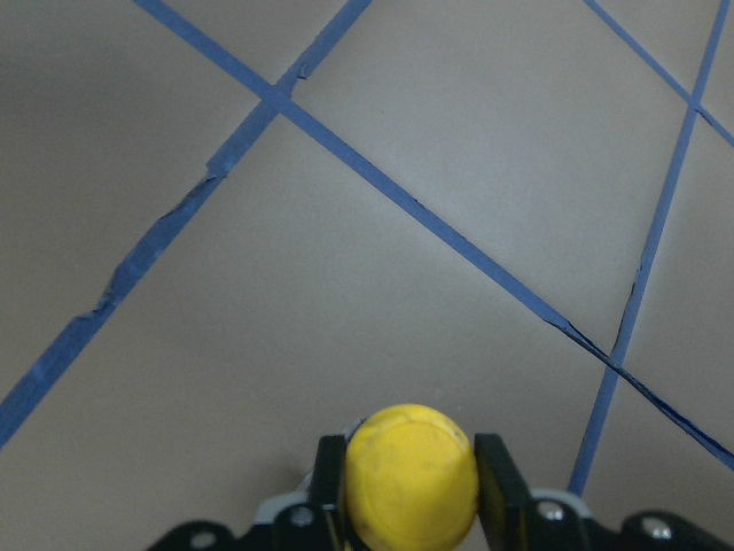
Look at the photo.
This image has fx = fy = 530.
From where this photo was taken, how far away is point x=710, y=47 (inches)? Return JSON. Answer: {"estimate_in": 17.4}
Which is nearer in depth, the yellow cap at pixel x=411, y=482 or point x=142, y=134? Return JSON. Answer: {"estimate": "yellow cap at pixel x=411, y=482"}
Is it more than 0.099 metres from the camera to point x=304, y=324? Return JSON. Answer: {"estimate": true}
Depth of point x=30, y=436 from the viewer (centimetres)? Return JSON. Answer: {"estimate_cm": 18.9}
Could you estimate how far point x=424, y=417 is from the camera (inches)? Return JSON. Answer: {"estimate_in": 6.0}
